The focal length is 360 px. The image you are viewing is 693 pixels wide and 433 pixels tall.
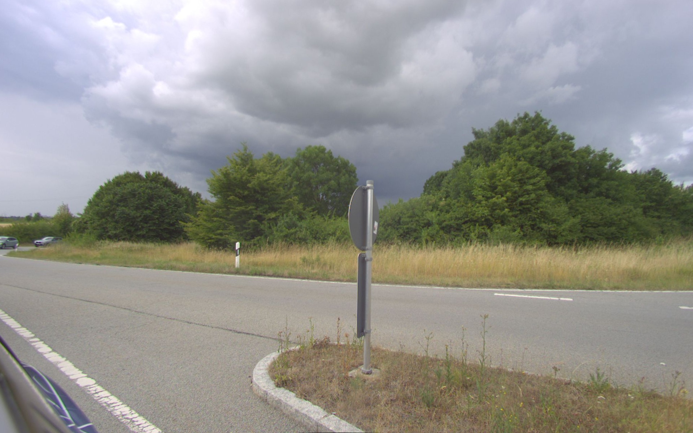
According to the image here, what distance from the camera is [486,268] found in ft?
40.6

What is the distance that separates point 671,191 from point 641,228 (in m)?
8.88

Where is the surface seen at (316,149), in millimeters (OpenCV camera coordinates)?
(-1957, -5167, 28928)

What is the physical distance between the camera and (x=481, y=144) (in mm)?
27027

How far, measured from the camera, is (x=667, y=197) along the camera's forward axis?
28.1 meters

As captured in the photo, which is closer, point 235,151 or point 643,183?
point 235,151

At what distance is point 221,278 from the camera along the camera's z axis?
11472 mm

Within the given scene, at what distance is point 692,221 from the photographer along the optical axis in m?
28.0

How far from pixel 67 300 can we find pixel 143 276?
15.2 ft

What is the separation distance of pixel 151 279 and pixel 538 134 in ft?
86.2

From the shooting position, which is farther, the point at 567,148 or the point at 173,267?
the point at 567,148

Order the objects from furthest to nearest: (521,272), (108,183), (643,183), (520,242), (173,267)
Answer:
1. (108,183)
2. (643,183)
3. (520,242)
4. (173,267)
5. (521,272)

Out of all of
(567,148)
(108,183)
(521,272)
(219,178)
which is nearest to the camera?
(521,272)

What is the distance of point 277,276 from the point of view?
11422mm

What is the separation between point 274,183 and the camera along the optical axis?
2183cm

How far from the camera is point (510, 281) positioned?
10.9 m

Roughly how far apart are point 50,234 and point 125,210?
1951 inches

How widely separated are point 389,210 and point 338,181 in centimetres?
610

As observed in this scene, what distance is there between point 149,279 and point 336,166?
18934 millimetres

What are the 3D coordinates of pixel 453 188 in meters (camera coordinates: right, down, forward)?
(7.60, -1.79, 24.48)

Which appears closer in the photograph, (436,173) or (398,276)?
(398,276)

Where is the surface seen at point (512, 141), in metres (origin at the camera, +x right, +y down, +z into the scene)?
(12.01, -5.00, 25.22)

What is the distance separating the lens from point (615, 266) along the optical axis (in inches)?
494
